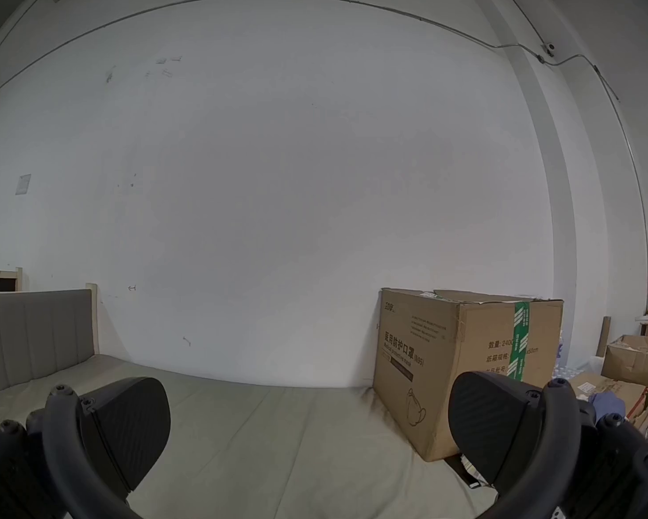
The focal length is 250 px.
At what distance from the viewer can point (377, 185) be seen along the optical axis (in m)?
1.16

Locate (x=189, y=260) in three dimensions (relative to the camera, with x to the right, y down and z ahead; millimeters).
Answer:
(-621, 7, 1055)

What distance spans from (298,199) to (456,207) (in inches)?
32.21

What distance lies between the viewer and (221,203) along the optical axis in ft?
3.55

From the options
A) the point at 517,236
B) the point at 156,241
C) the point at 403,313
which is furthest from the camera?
the point at 517,236

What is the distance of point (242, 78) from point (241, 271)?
106.4cm

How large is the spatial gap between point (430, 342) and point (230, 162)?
1123 mm

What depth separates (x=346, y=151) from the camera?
1.16m

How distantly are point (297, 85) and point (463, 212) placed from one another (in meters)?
1.12

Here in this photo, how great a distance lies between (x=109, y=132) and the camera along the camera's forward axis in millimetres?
1015

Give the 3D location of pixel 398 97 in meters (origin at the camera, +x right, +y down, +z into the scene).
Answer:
(0.430, -0.912, 1.198)

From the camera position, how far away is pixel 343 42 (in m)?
1.19

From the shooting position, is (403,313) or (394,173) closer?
(403,313)

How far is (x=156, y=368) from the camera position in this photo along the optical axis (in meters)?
1.00

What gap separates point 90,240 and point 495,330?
1823mm

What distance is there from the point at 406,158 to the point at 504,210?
0.69 m

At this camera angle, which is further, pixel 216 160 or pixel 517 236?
pixel 517 236

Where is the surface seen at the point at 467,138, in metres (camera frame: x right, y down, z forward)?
(0.857, -0.703, 1.230)

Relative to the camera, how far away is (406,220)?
117.0 centimetres

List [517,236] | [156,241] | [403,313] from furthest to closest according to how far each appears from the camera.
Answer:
[517,236], [156,241], [403,313]

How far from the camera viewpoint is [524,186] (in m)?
1.27

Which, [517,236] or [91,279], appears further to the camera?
[517,236]

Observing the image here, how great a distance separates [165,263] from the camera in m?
1.04
